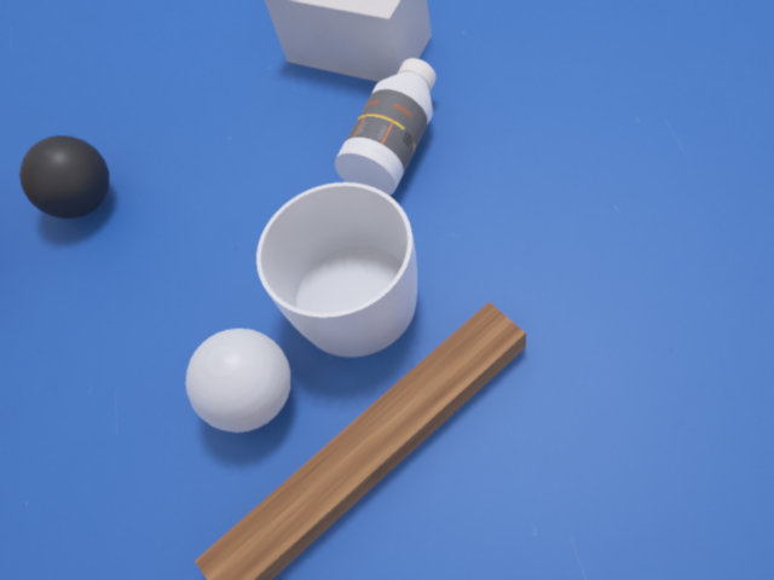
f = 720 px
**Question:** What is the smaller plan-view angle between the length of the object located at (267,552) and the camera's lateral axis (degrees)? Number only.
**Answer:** 41

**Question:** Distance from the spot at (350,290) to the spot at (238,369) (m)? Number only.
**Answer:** 0.113

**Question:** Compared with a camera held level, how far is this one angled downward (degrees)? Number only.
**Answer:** 59

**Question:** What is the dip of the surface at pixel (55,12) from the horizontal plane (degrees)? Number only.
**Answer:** 0

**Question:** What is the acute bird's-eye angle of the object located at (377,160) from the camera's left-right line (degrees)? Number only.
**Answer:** 67

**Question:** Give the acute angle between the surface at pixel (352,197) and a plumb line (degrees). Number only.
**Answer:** 1

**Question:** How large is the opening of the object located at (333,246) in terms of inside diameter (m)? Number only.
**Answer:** 0.096

